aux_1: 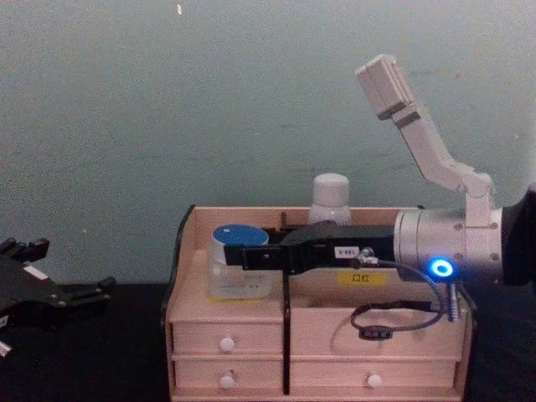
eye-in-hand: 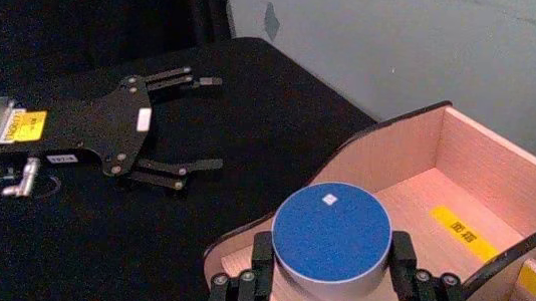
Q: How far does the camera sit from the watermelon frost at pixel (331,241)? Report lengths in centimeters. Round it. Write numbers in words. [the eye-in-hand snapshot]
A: Fifteen centimetres
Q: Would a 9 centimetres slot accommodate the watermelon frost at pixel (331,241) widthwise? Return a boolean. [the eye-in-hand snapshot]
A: True
